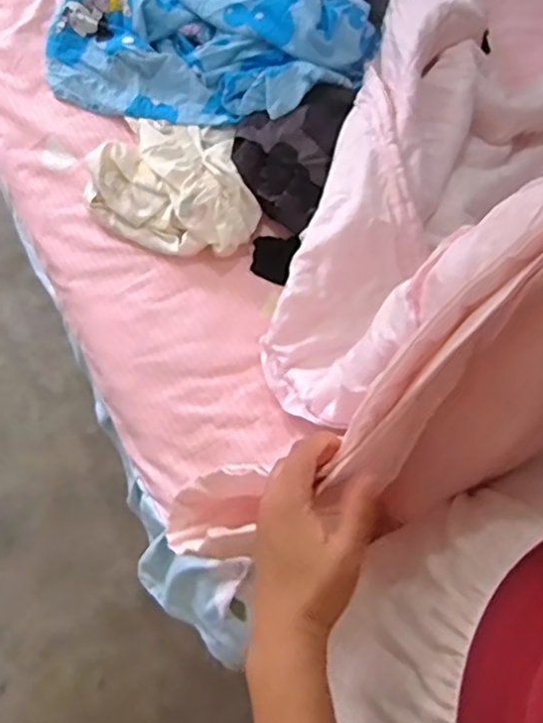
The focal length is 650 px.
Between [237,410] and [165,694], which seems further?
[165,694]

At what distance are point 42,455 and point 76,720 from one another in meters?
0.47

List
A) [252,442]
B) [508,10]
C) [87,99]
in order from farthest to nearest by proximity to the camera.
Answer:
1. [508,10]
2. [87,99]
3. [252,442]

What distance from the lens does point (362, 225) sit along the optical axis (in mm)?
798

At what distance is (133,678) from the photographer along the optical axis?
1.24 metres

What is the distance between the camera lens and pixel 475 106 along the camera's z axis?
2.870 ft

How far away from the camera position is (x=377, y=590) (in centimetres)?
52.7

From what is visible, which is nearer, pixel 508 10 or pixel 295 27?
pixel 295 27

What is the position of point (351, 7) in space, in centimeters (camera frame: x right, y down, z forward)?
(11.6, -51.6, 90.5)

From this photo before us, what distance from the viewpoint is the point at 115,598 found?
1272 mm

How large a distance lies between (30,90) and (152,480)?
0.63 metres

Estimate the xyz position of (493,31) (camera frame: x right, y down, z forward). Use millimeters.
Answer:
(366, -552, 1066)

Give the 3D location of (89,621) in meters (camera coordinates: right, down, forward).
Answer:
(-0.344, 0.477, 1.252)

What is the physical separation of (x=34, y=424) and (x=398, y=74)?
955 millimetres

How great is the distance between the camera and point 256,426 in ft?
2.67

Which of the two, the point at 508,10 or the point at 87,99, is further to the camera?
the point at 508,10

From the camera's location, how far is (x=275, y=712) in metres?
0.39

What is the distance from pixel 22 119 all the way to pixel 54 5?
0.703 ft

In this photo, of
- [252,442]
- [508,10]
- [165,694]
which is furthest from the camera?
[165,694]

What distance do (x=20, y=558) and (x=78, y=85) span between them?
0.89m

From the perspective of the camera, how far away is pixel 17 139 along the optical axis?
36.71 inches

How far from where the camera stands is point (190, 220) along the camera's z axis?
83.1 cm

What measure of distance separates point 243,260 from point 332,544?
0.53m
